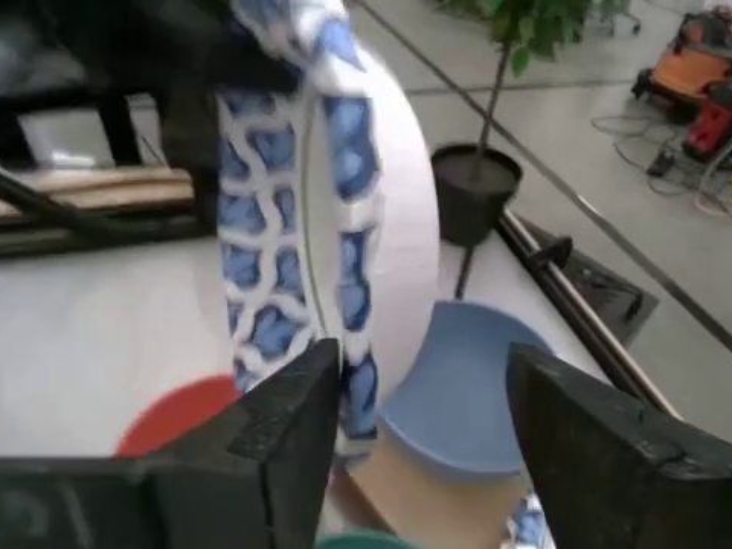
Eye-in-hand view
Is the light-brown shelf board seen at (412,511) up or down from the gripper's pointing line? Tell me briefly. Move the gripper down.
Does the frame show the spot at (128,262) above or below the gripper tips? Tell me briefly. The spot at (128,262) appears above the gripper tips in the frame.
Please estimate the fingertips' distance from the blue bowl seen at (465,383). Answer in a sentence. Measured at the fingertips, my distance to the blue bowl seen at (465,383) is 12.4 inches.
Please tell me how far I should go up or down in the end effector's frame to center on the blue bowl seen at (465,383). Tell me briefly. Shift 6.7 inches down.
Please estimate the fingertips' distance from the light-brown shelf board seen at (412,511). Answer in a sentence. Measured at the fingertips, my distance to the light-brown shelf board seen at (412,511) is 11.7 inches.
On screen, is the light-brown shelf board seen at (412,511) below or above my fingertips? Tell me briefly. In the image, the light-brown shelf board seen at (412,511) is below the fingertips.
